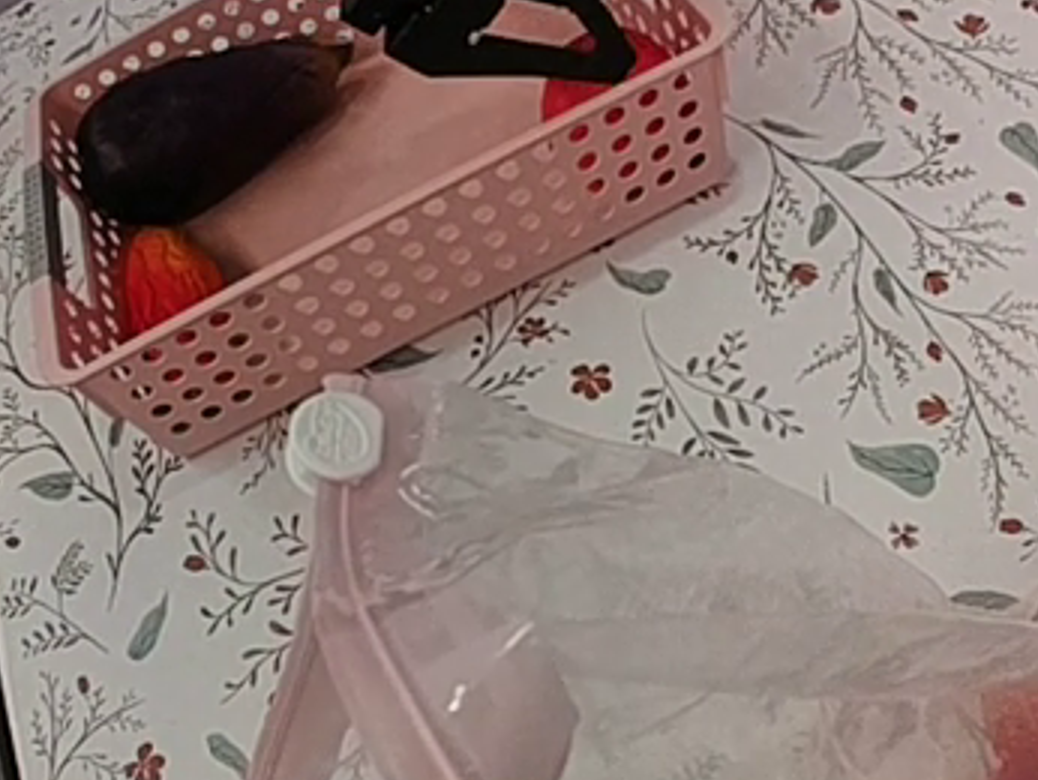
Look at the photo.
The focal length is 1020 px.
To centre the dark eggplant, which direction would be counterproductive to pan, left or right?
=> right
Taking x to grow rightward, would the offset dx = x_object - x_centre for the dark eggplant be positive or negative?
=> negative
